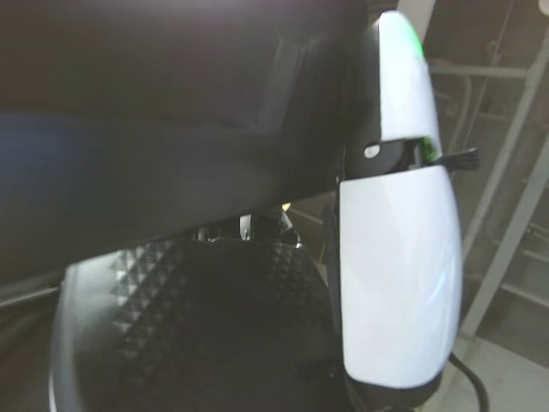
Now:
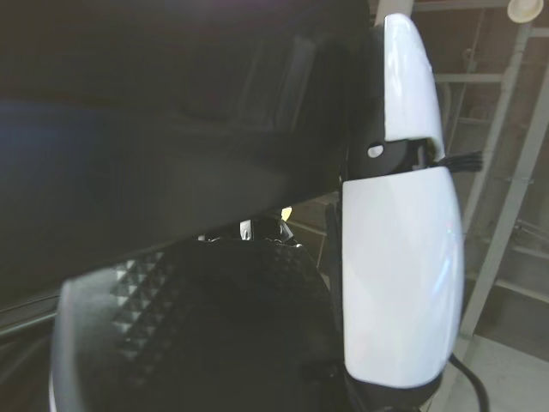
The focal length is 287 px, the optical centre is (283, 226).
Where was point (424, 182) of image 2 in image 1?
moved
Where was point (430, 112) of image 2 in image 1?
moved
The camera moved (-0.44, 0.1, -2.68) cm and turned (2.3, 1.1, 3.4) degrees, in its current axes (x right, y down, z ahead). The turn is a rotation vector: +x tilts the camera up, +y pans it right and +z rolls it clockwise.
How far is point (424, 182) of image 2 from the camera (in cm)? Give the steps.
In image 1: it moved, so can't triangulate
Estimated depth: about 6.6 cm
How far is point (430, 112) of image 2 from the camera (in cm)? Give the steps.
In image 1: it moved, so can't triangulate
Estimated depth: about 7.5 cm
